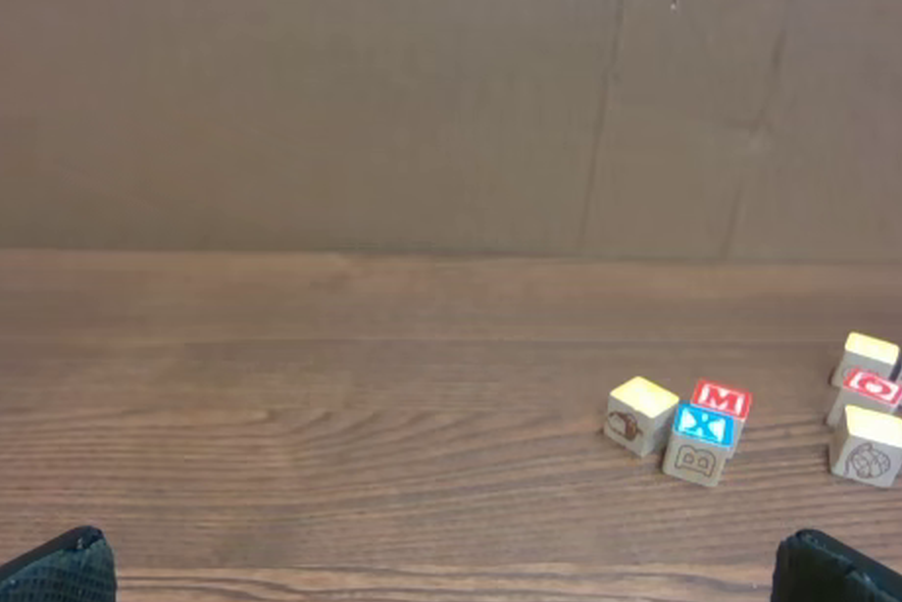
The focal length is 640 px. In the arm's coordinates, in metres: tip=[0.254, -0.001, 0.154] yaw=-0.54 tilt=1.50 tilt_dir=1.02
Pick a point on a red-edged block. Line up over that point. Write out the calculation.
Red-edged block: pixel (863, 383)
Spot straight below the gripper: below the image
Gap right in the image ≈ 0.270 m
Gap up in the image ≈ 0.257 m
Image right, in the arm's axes = (cos(yaw), sin(yaw)) = (cos(-0.54), sin(-0.54)) = (0.858, -0.514)
Image up, in the arm's axes = (-sin(yaw), cos(yaw)) = (0.514, 0.858)
Move = gap right × image right + gap up × image up = 0.270 × (0.858, -0.514) + 0.257 × (0.514, 0.858) = (0.364, 0.082) m
Goal = tip + move = (0.254, -0.001) + (0.364, 0.082) = (0.618, 0.081) m
Distance to move = √(0.364² + 0.082²) = 0.373 m
Lined up before the move (within 0.02 m)? 0.373 ≥ 0.02, so no
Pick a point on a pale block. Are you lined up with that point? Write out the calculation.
Pale block: pixel (642, 402)
Spot straight below the gripper: below the image
Gap right in the image ≈ 0.124 m
Gap up in the image ≈ 0.229 m
Image right, in the arm's axes = (cos(yaw), sin(yaw)) = (cos(-0.54), sin(-0.54)) = (0.858, -0.514)
Image up, in the arm's axes = (-sin(yaw), cos(yaw)) = (0.514, 0.858)
Move = gap right × image right + gap up × image up = 0.124 × (0.858, -0.514) + 0.229 × (0.514, 0.858) = (0.224, 0.133) m
Goal = tip + move = (0.254, -0.001) + (0.224, 0.133) = (0.478, 0.132) m
Distance to move = √(0.224² + 0.133²) = 0.261 m
Lined up (within 0.02 m)? 0.261 ≥ 0.02, so no
